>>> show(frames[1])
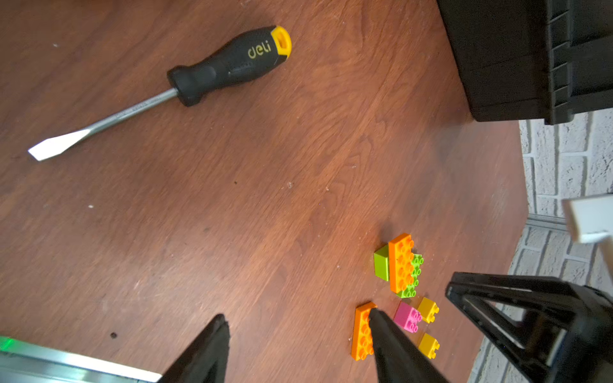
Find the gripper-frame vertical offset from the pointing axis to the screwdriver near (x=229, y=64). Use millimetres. Up: 96 mm.
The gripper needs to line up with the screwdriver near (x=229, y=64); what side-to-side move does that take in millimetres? Left: 48 mm.
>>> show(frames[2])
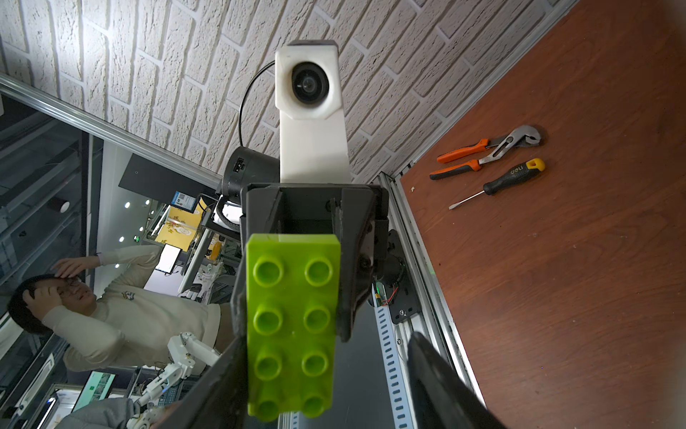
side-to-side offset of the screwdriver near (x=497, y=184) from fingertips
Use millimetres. Right: 282 mm.
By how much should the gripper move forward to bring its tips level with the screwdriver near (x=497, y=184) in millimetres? 327 mm.
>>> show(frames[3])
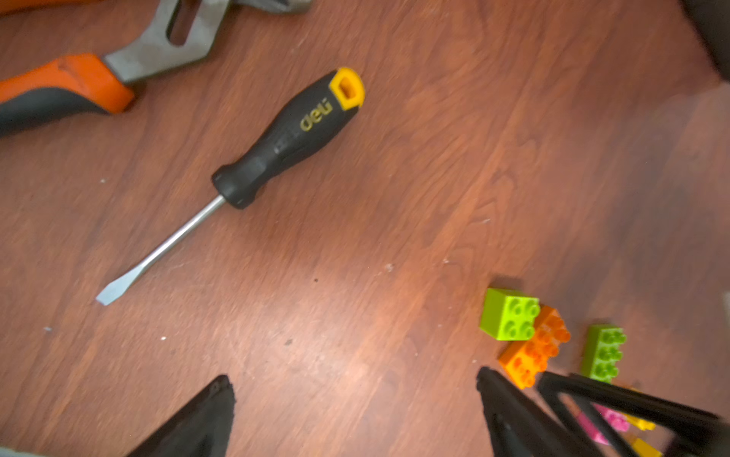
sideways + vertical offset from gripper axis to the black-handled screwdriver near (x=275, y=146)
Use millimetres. Left: 42 mm; up: 66 mm.
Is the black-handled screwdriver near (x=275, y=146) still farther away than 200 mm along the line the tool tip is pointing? No.
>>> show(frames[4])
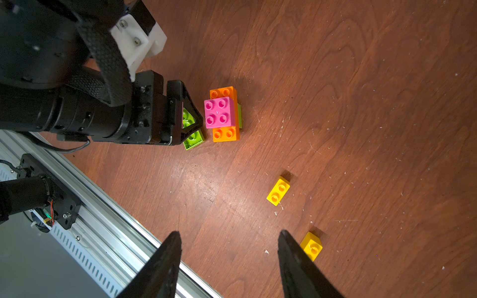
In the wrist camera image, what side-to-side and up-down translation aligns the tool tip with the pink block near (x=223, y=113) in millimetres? Left: 10 mm; up: 33 mm.
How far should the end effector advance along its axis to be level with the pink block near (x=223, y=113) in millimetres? 125 mm.
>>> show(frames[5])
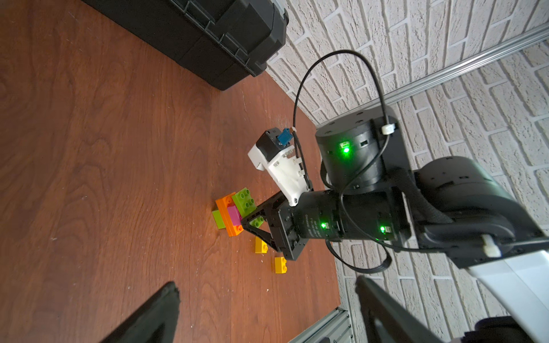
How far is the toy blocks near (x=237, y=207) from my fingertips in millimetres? 224 mm.
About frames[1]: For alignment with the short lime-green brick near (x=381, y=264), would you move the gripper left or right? Right.
